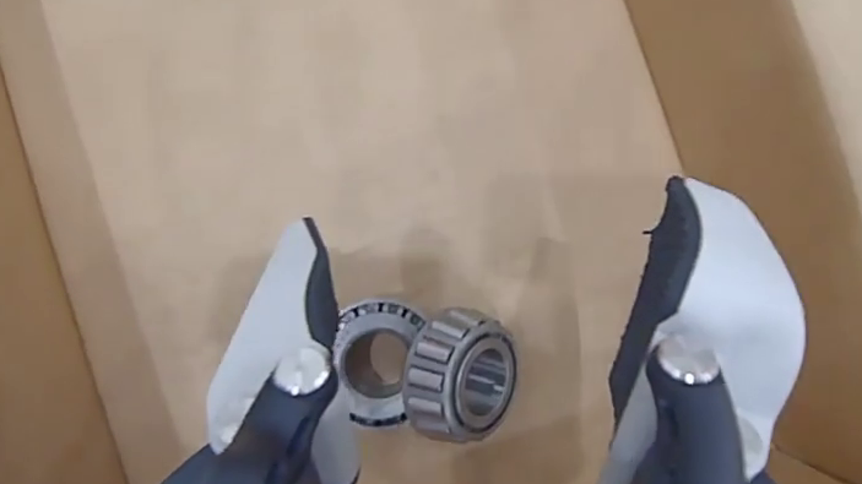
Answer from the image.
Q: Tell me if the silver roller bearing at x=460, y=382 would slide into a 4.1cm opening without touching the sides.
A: yep
